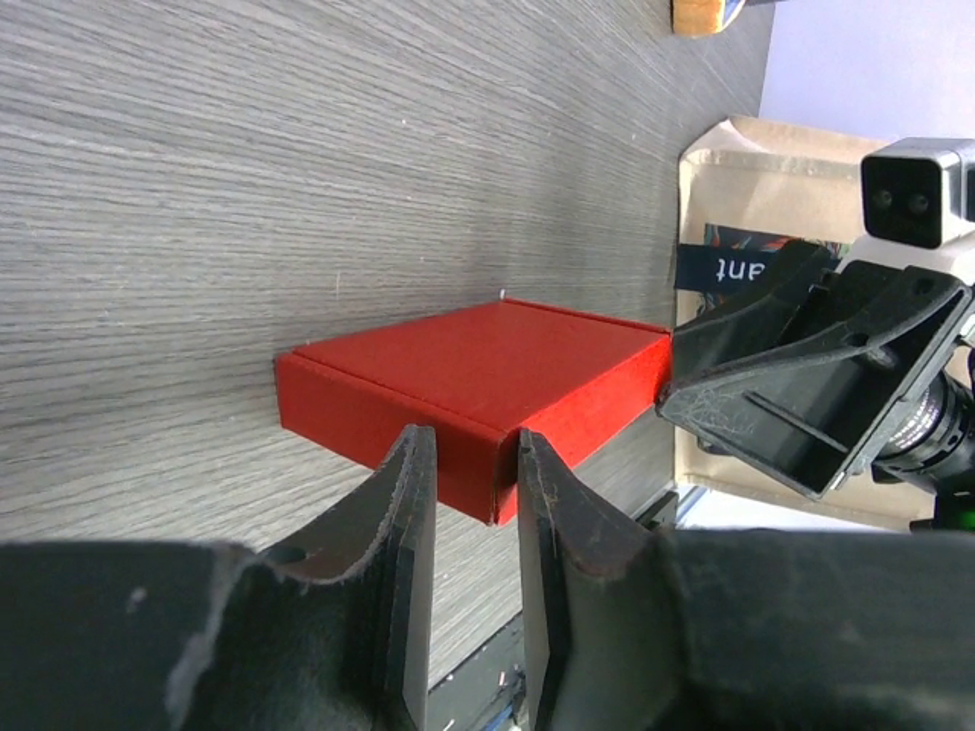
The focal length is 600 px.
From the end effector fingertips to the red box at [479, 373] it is 3.0 centimeters.
